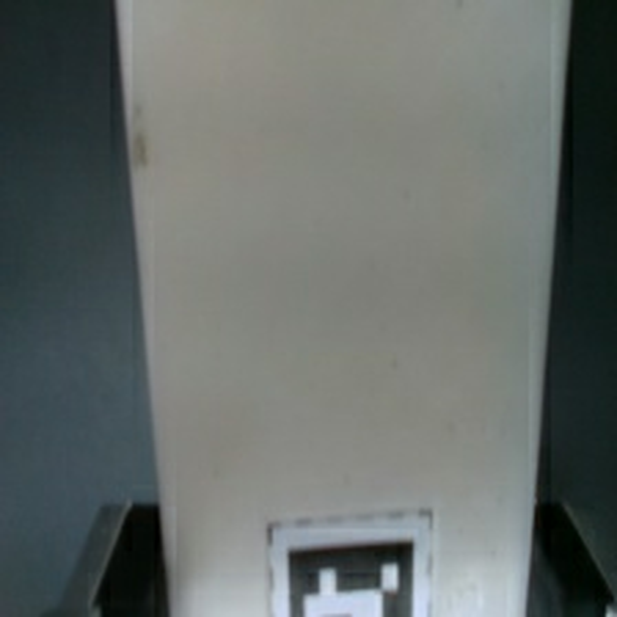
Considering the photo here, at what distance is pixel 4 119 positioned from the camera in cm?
19.9
